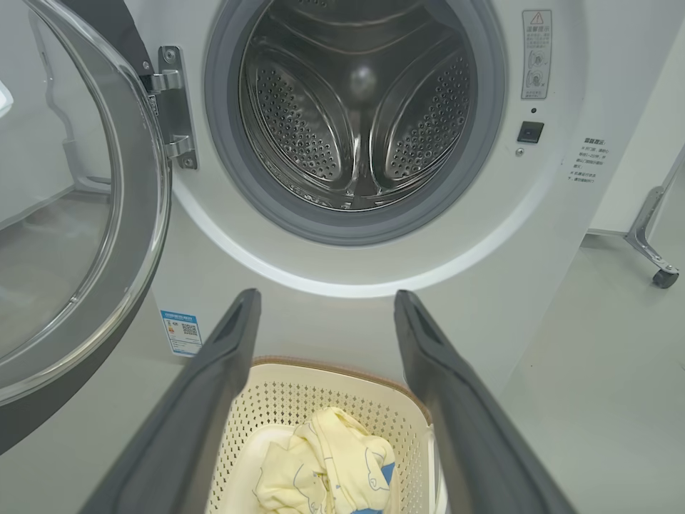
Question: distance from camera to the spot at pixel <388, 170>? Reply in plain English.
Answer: Looking through the camera, the spot at pixel <388, 170> is about 44.2 centimeters away.

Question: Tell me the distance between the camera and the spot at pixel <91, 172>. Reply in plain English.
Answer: The image puts the spot at pixel <91, 172> at a depth of 29.7 centimeters.

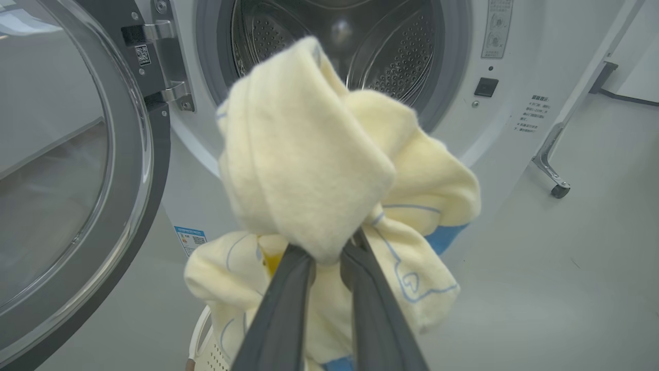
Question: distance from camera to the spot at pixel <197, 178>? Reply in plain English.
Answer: Looking through the camera, the spot at pixel <197, 178> is about 42.0 centimeters away.

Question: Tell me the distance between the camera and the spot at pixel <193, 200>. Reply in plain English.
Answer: The image puts the spot at pixel <193, 200> at a depth of 45.5 centimeters.

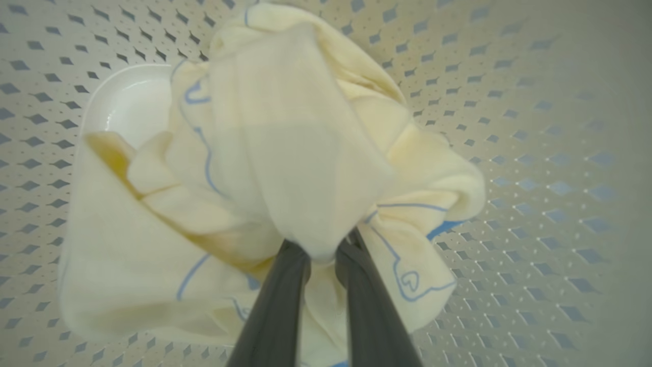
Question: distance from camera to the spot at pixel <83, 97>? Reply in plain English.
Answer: Looking through the camera, the spot at pixel <83, 97> is about 13.9 centimeters away.

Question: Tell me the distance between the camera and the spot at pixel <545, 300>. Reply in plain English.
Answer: The image puts the spot at pixel <545, 300> at a depth of 21.9 centimeters.

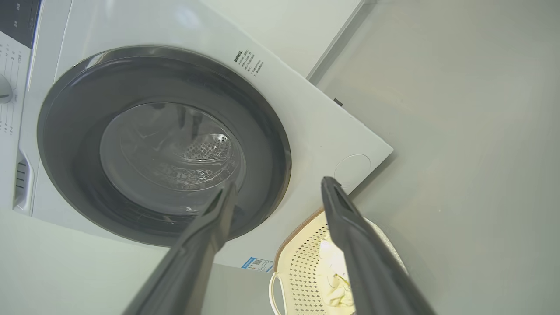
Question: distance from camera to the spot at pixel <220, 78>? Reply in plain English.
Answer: Looking through the camera, the spot at pixel <220, 78> is about 34.0 centimeters away.

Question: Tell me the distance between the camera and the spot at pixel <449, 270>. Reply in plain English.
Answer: The image puts the spot at pixel <449, 270> at a depth of 38.5 centimeters.

